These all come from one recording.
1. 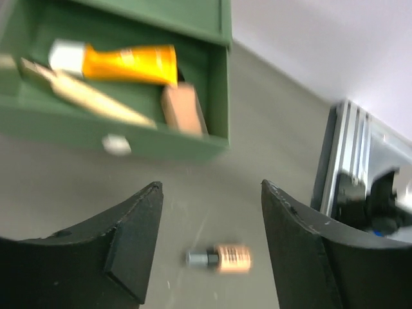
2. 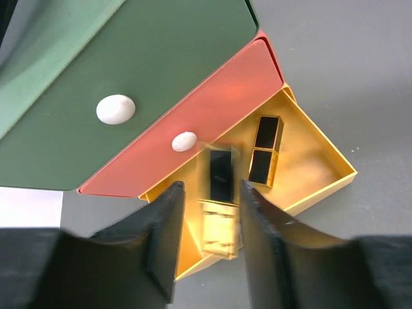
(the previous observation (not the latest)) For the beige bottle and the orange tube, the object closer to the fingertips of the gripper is the orange tube.
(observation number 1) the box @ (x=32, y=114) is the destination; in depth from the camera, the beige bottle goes closer
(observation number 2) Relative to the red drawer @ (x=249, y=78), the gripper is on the left.
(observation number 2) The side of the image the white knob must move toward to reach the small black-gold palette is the right.
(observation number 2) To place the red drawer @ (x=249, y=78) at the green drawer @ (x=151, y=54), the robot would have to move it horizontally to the left in the image.
